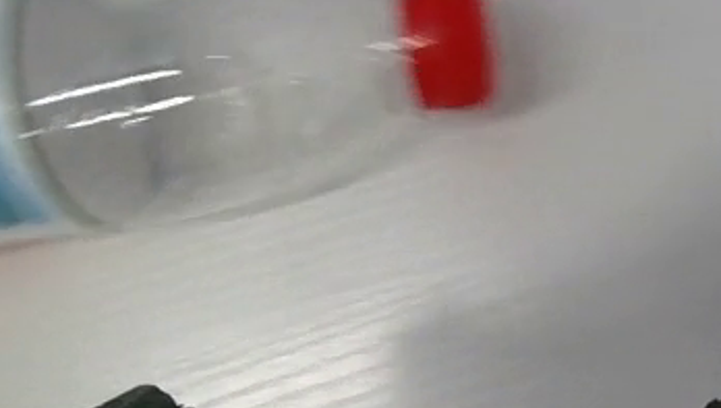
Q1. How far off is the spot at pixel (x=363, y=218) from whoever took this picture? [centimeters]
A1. Around 24.5 cm.

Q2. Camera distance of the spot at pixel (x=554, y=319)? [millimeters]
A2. Around 230 mm.

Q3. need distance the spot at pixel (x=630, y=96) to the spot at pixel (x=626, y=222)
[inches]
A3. Around 1.3 in.

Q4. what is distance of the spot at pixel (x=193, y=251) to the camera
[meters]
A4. Around 0.255 m.

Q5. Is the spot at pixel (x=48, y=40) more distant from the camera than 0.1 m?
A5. Yes.

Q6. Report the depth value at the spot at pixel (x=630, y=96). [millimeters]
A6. Around 232 mm.

